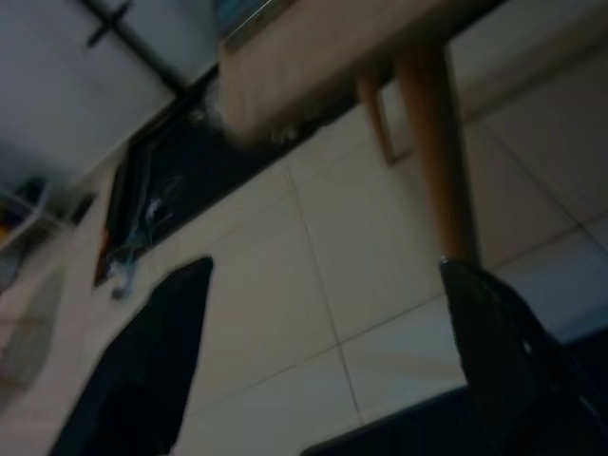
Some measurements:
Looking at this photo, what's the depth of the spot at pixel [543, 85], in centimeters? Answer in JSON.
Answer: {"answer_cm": 92.4}
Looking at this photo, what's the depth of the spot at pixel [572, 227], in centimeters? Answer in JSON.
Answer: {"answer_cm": 71.8}
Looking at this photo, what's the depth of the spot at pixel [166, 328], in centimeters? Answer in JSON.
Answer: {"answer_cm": 7.7}
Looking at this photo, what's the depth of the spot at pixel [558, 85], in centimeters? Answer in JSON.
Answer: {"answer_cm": 90.6}
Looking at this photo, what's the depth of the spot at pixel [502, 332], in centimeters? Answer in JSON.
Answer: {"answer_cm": 7.9}
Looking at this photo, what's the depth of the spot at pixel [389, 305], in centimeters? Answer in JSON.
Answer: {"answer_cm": 83.7}
